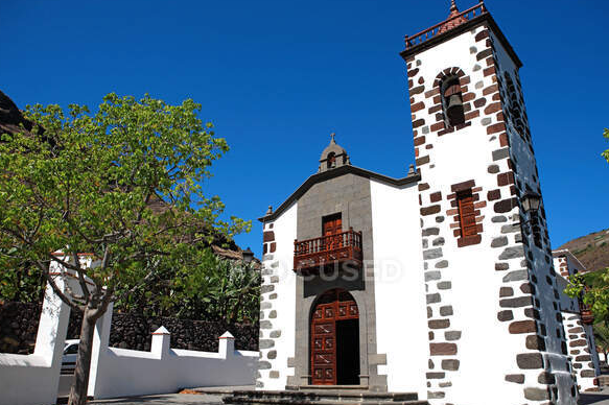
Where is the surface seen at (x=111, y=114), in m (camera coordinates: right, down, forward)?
(-4.07, -1.86, 9.15)

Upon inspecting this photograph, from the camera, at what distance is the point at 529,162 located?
11530mm

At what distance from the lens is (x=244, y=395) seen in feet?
35.8

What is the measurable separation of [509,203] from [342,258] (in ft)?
14.3

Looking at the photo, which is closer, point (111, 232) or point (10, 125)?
point (111, 232)

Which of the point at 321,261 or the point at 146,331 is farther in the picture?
the point at 146,331

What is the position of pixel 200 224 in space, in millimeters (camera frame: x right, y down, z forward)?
(-2379, 517, 9800)

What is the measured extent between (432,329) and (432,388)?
133 cm

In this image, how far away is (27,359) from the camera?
8898mm

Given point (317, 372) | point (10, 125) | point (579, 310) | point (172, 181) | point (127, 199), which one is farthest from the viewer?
point (10, 125)

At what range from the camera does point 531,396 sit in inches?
331

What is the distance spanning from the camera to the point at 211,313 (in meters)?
21.3

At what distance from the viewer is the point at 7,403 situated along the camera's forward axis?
8.21 metres

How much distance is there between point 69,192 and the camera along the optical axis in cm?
829

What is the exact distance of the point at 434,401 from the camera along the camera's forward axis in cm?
963

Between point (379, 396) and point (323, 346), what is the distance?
2775mm

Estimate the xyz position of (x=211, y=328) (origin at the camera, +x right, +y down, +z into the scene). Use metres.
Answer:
(-4.35, 5.92, 20.04)

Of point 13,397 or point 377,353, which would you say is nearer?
point 13,397

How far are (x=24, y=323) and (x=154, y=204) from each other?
33.2 meters

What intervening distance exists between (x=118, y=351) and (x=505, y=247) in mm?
10867

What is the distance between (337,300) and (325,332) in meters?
0.95

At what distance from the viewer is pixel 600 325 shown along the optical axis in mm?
29874

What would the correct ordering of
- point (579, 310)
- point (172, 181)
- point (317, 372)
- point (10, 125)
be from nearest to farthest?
point (172, 181) → point (317, 372) → point (579, 310) → point (10, 125)
